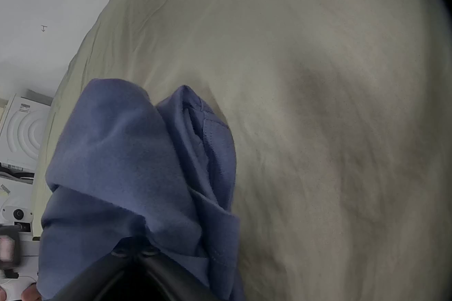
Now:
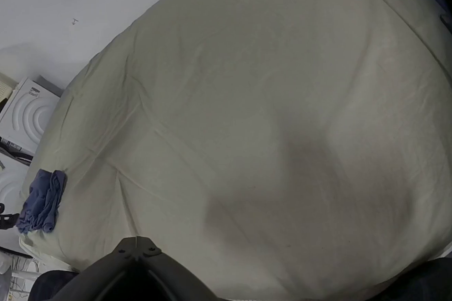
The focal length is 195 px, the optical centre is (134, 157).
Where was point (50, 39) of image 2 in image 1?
[26, 52]
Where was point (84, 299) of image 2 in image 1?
on the gripper
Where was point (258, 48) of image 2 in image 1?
[218, 12]
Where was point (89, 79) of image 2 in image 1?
[65, 88]
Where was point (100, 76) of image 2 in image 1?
[71, 85]
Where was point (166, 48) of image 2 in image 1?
[113, 42]
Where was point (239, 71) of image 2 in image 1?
[186, 68]
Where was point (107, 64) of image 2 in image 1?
[76, 69]
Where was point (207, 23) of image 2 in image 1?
out of view
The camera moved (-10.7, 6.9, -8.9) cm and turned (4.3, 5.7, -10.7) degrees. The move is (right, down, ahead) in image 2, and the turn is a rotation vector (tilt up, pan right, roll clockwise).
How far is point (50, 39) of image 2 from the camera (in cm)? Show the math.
In image 1: (26, 52)
Lens distortion: too large to triangulate
Depth by eye ≈ 115.3 cm
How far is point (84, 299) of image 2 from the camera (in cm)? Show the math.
In image 1: it moves with the camera, so can't triangulate
Depth by eye ≈ 5.6 cm
